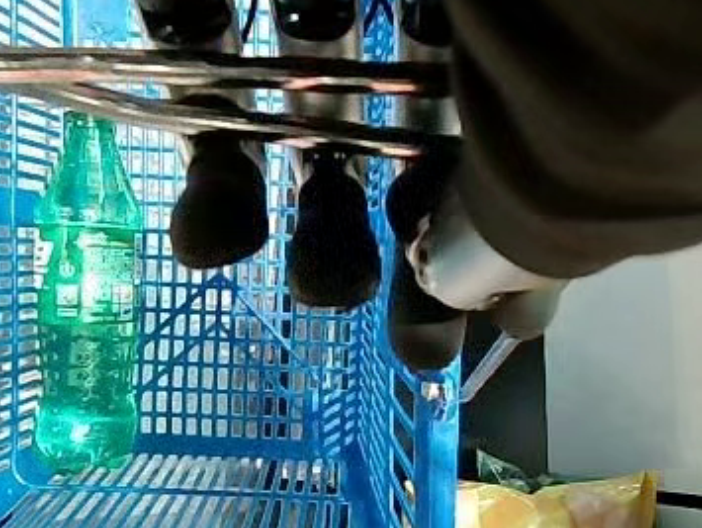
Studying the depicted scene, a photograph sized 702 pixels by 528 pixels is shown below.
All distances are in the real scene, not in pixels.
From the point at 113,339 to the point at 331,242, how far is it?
0.806 ft

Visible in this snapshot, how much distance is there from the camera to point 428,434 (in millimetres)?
206

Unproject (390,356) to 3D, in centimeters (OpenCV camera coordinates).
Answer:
(2.0, 4.9, 32.0)

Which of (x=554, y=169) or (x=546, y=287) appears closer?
(x=554, y=169)

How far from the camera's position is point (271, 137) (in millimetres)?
120

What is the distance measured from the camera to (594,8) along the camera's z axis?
0.181 ft

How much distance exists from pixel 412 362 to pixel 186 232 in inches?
2.16

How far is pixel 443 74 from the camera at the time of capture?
0.111 m

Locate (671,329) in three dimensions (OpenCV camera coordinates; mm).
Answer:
(274, 57, 542)

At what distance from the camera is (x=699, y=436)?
50.8cm

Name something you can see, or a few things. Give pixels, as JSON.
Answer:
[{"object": "green bottle", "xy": [86, 299]}]

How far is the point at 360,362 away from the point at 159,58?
34.7 centimetres

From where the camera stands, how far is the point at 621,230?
0.072 m

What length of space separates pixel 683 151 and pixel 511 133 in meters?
0.017

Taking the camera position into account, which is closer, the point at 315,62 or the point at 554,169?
the point at 554,169

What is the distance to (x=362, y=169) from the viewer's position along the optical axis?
0.476 feet

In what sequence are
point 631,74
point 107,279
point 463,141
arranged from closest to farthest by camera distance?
point 631,74, point 463,141, point 107,279

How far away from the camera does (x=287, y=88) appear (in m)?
0.108
